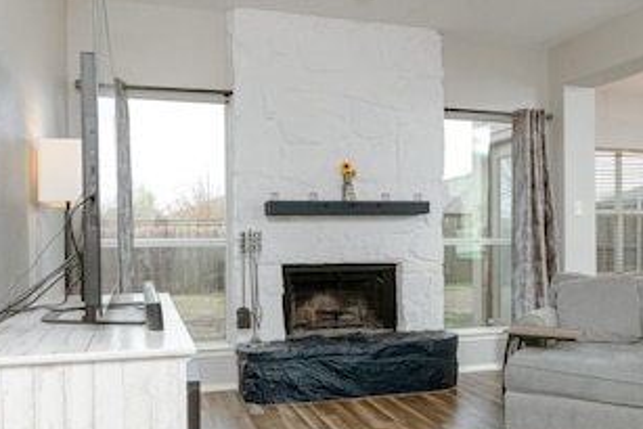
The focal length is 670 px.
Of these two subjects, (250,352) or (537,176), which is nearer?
(250,352)

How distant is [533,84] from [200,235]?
319 centimetres

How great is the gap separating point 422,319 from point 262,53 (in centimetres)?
238

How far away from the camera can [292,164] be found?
5127mm

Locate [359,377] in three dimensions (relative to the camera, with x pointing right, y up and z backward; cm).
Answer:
(27, -114, -459)

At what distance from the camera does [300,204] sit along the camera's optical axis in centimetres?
499

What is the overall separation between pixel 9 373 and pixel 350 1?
407 cm

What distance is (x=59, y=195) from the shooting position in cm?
280

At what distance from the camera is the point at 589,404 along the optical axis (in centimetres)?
319

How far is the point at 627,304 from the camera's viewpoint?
12.8ft

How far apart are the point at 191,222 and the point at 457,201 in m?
2.32

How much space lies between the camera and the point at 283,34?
5139mm

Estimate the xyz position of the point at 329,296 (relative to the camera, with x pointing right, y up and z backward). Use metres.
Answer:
(0.08, -0.64, -5.22)

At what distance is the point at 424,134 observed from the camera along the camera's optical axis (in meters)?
5.47

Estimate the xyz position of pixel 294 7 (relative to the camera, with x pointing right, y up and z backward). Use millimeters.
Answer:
(-180, 1487, -5014)

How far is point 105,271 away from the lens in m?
4.33

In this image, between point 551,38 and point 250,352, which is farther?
point 551,38

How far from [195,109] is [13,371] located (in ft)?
13.4

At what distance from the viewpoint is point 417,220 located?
5.43 metres

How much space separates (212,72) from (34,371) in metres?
4.04
